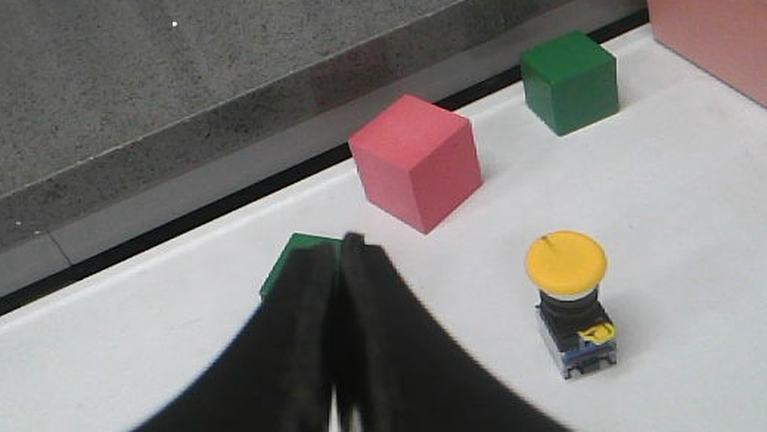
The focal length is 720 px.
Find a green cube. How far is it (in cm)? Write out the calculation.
Location: (571, 86)
Opposite edges: (527, 100), (615, 63)
Apparent size = √((615 − 527)² + (100 − 63)²) = 95 px
Real size ≈ 6.8 cm
Depth = focal length × real size / apparent size = 720 × 6.8 / 95 = 51.5 cm
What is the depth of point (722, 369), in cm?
36.8
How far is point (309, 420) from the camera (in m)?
0.074
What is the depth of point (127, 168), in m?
0.513
